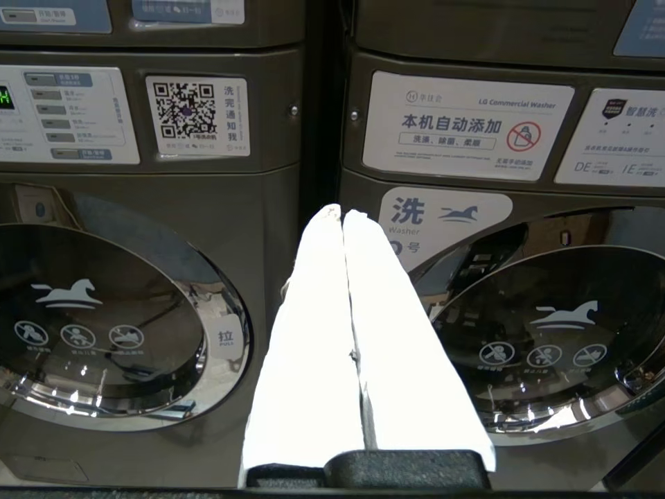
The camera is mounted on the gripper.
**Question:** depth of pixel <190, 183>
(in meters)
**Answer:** Roughly 0.515m from the viewpoint.

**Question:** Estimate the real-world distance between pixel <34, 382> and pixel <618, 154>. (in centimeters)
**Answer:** It's about 92.2cm.

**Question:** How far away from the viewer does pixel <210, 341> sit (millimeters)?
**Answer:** 700mm.

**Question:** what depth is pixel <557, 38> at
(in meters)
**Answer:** 0.421m, roughly.

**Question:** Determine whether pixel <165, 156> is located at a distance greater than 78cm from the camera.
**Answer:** No

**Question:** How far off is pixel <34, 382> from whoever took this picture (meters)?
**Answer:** Maybe 0.760m.

